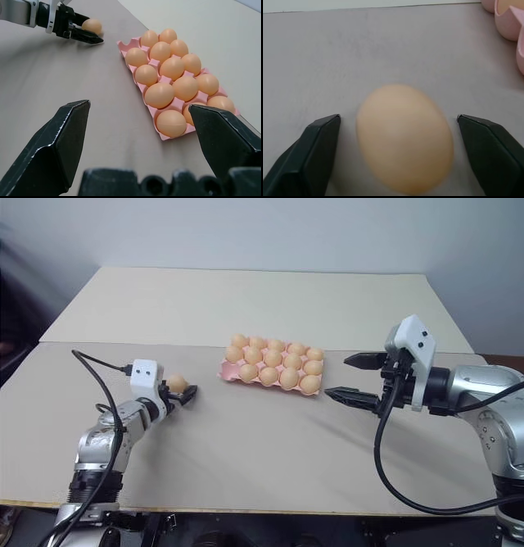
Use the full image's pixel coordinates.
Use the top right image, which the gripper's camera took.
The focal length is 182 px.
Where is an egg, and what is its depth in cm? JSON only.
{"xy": [405, 138], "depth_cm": 7.5}
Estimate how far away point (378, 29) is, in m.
0.162
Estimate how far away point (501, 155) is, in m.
0.065
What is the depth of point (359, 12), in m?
0.177
